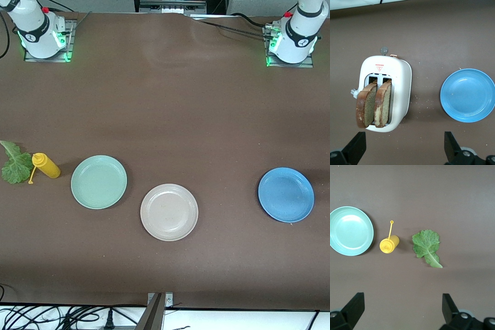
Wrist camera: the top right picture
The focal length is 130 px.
How far does the camera sit from pixel (405, 158), in cm? No need to be exact. Number only.
55
When you look at this picture and think about how far things are from the camera, which would you say is nearer, the blue plate located at (468, 95) or the white toaster located at (402, 89)?
white toaster
Of pixel (399, 84) and pixel (450, 64), which has the smaller depth?
pixel (399, 84)
Work out how far pixel (435, 135) is from the camera's viewpoint. Use cm. No need to be exact. Number only.
53
how far away is pixel (419, 112) from the camera in this shot
Use cm. No need to be exact. Number only.
53
From the camera, how far is pixel (464, 59), in cm? No need to be exact. Number only.
49
From where this photo was taken, how far away is pixel (386, 137), in cm? No need to be exact. Number only.
55
